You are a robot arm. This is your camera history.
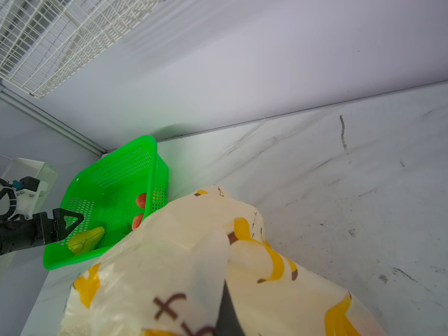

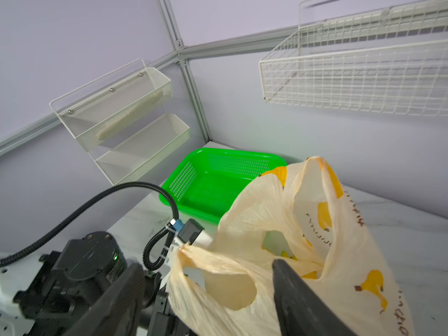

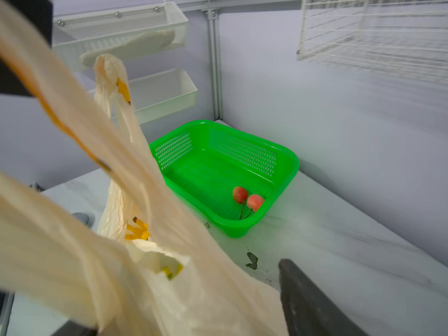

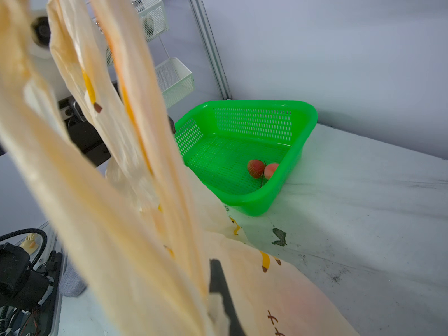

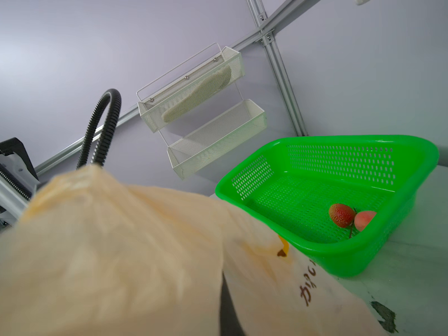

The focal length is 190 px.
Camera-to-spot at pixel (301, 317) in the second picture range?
Looks like 7 centimetres.
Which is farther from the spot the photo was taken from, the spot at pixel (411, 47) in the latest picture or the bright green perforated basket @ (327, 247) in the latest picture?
The spot at pixel (411, 47) in the latest picture, it's more distant.
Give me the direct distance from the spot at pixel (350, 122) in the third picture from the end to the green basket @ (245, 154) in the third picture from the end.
It comes to 25 centimetres.
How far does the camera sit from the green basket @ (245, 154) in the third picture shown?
That's 56 centimetres.
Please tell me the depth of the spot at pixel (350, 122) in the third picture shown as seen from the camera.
43 centimetres.
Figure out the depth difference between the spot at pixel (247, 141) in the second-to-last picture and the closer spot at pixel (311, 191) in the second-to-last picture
Something like 16 centimetres.
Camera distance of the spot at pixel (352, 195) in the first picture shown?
Around 31 centimetres.
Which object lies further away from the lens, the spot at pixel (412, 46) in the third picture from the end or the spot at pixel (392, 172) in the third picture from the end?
The spot at pixel (392, 172) in the third picture from the end is deeper.
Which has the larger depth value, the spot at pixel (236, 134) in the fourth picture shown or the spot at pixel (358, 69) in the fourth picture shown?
The spot at pixel (236, 134) in the fourth picture shown, it's more distant.
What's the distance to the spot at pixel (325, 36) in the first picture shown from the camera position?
Approximately 30 centimetres.
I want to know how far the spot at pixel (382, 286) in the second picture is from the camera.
19 centimetres, roughly.
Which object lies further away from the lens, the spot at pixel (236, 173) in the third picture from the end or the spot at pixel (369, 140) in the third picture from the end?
The spot at pixel (236, 173) in the third picture from the end is further.
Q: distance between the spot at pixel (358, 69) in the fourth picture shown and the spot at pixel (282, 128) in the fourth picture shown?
approx 17 centimetres
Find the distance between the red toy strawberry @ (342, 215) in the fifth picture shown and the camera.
Roughly 36 centimetres.
